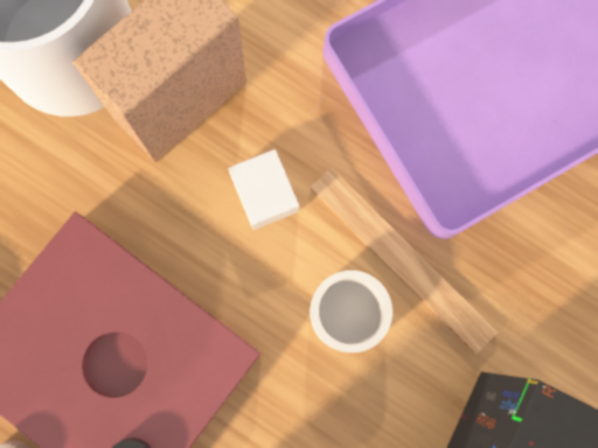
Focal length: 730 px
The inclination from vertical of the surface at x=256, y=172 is 90°.
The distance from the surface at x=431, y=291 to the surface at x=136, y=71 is 6.1 inches.
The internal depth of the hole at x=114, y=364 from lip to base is 0.3 inches.
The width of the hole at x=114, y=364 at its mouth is 1.1 inches.
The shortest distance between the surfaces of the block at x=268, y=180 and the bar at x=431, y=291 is 0.4 inches.
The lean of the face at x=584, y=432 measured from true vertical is 90°.
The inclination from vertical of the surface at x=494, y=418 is 0°.
